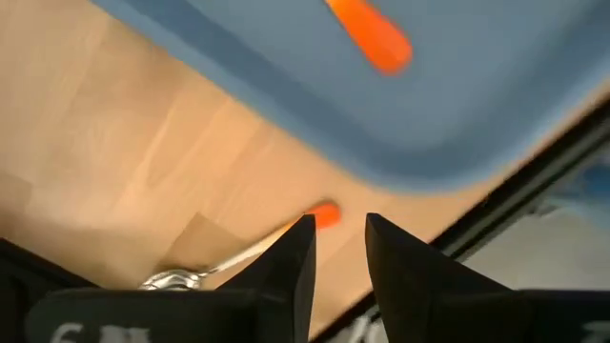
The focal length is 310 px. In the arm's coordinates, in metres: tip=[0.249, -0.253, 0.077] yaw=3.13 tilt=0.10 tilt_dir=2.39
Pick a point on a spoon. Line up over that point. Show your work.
Spoon: at (243, 256)
Spot straight below the gripper: (315, 155)
Error right in the picture ≈ -0.052 m
Error up in the picture ≈ -0.089 m
Picture right, in the arm's axes = (cos(yaw), sin(yaw)) = (cos(3.13), sin(3.13)) = (-1.000, 0.012)
Picture up, in the arm's axes = (-sin(yaw), cos(yaw)) = (-0.012, -1.000)
Move = error right * picture right + error up * picture up = -0.052 * (-1.000, 0.012) + (-0.089) * (-0.012, -1.000) = (0.053, 0.088) m
Target = tip + move = (0.249, -0.253) + (0.053, 0.088) = (0.302, -0.165) m
Distance to move = sqrt(0.053^2 + 0.088^2) = 0.103 m
Lined up before moving (within 0.02 m)? 0.103 >= 0.02, so no
